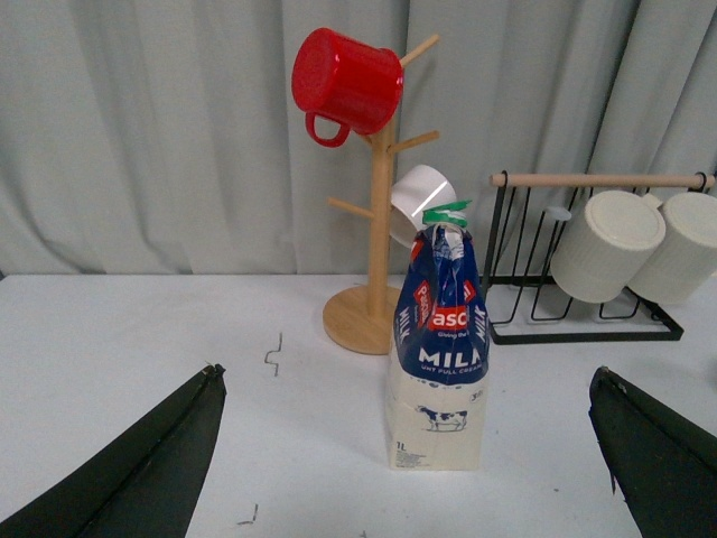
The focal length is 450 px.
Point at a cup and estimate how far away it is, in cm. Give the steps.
Pixel: (347, 83)
Edges: (292, 75), (394, 110)
Apparent size = sqrt((394 - 292)^2 + (110 - 75)^2) = 108 px
Real size: about 9.0 cm
Distance from the camera = focal length * real size / apparent size = 450 * 9.0 / 108 = 37.5 cm
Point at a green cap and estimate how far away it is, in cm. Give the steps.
Pixel: (452, 213)
Edges: (425, 210), (464, 213)
Apparent size = sqrt((464 - 425)^2 + (213 - 210)^2) = 39 px
Real size: about 2.6 cm
Distance from the camera = focal length * real size / apparent size = 450 * 2.6 / 39 = 30.0 cm
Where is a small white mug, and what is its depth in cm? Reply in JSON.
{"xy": [424, 189], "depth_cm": 47.4}
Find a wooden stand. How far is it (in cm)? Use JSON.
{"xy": [360, 313], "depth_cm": 53.1}
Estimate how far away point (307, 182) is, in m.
0.522
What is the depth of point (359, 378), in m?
0.461
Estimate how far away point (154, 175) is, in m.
0.526
